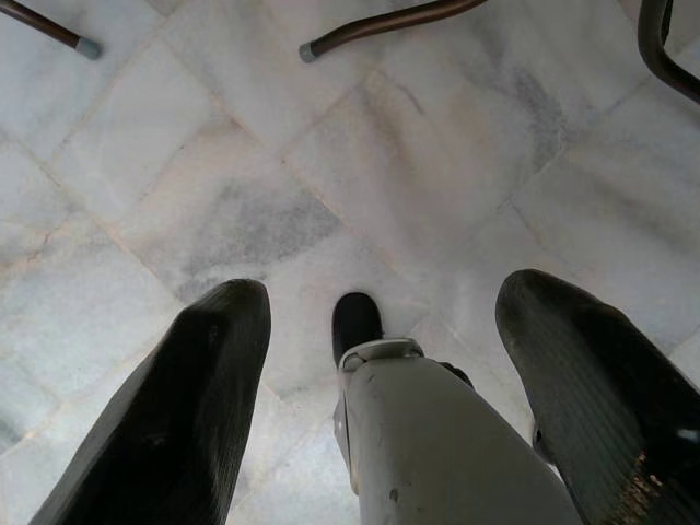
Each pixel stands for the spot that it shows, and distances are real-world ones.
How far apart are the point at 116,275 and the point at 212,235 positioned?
155mm

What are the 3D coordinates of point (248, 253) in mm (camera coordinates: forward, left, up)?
(656, 153, 13)

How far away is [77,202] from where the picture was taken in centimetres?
66.3

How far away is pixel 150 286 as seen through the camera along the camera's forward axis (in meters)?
0.658

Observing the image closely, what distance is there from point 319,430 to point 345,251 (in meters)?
0.264

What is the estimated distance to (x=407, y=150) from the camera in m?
0.661

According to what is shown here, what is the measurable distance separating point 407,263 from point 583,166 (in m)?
0.300

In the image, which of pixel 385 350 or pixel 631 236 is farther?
pixel 631 236

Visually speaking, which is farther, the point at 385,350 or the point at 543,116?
the point at 543,116

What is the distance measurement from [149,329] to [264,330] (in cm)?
62.8

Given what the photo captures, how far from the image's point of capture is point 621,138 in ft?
2.168

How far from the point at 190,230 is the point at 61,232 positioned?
0.196 metres

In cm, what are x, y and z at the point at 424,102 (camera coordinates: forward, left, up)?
(66.3, -10.8, 23.8)

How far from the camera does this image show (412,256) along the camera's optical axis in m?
0.656

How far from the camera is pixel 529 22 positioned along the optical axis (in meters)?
0.667

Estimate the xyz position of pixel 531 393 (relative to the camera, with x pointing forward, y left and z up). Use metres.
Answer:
(0.091, -0.037, -0.027)

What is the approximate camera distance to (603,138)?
661mm

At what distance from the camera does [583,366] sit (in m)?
0.069

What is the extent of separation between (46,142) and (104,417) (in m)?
0.767

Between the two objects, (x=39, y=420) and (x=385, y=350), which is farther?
(x=39, y=420)

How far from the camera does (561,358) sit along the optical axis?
2.99 inches
